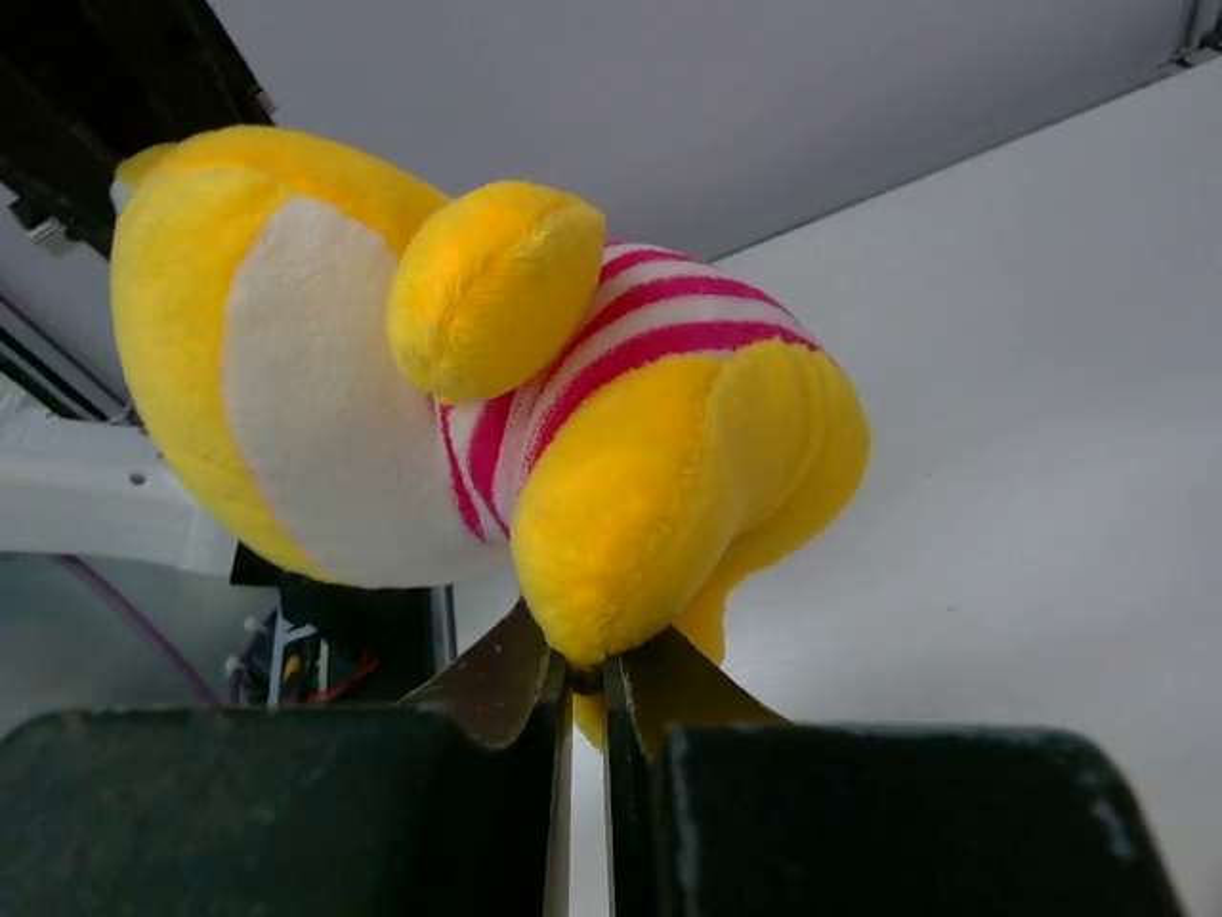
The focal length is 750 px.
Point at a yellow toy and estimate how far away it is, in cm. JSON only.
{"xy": [405, 329], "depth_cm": 10.5}
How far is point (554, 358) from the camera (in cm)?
11.2
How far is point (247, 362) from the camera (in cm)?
12.5
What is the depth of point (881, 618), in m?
0.390
